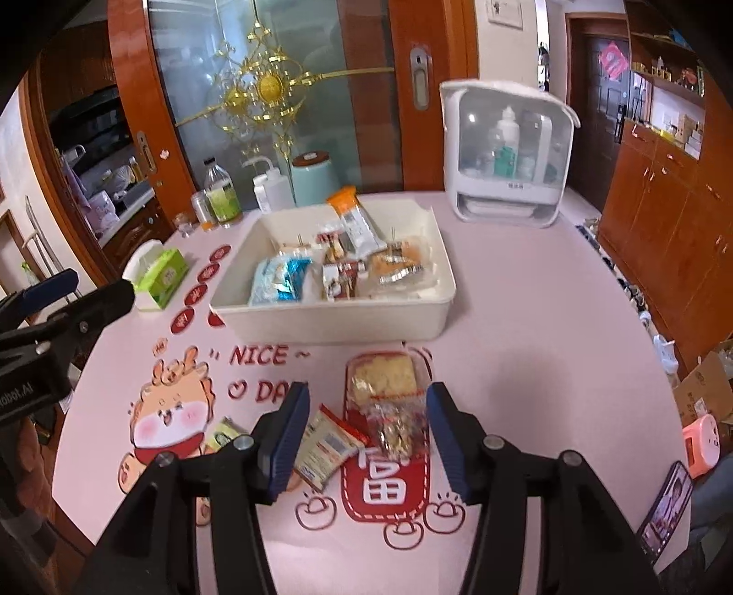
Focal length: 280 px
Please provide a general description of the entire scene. A pink table decorated with cartoon and lettering designs holds a white bin of packaged snacks, with several more packets lying in front of it. Black gripper parts extend into the foreground. Behind the table are a sliding door with wooden frames and glass, a white cabinet with a transparent front, and reddish-brown wooden cupboards.
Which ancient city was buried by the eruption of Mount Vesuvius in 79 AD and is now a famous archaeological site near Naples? Pompeii
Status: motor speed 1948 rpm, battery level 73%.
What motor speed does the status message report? 1948 rpm
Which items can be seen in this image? White bin, snack packets, tissue pack, bottles, white cabinet, phone, gripper parts
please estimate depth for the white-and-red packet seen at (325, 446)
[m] 0.270 meters
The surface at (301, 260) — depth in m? 0.386 meters
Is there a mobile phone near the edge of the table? Yes, there is.
